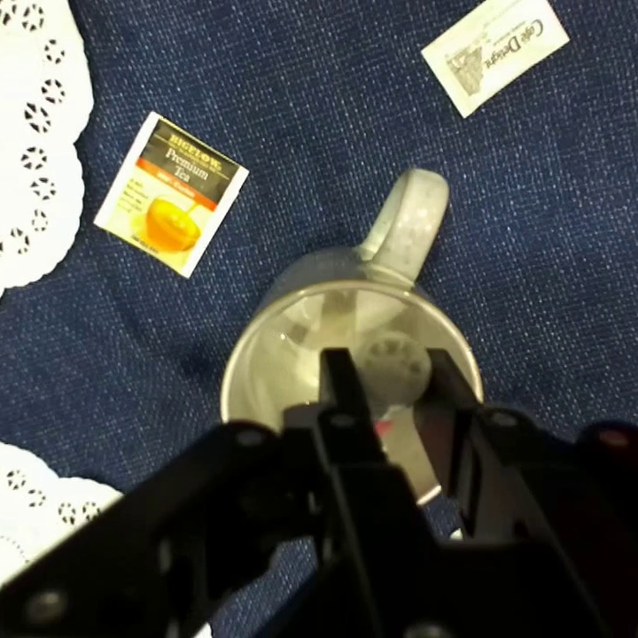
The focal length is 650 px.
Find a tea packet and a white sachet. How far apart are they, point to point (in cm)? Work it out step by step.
Tea packet: at (172, 196), depth ≈ 32.8 cm
White sachet: at (494, 53), depth ≈ 30.3 cm
Gap in the image plane ≈ 16.5 cm
Depth gap = 32.8 - 30.3 = 2.5 cm
Distance = √(gap in the image plane² + depth gap²) = √(16.5² + 2.5²) = 16.7 cm
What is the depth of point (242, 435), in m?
0.119
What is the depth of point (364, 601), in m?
0.075
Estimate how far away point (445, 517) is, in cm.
36.7
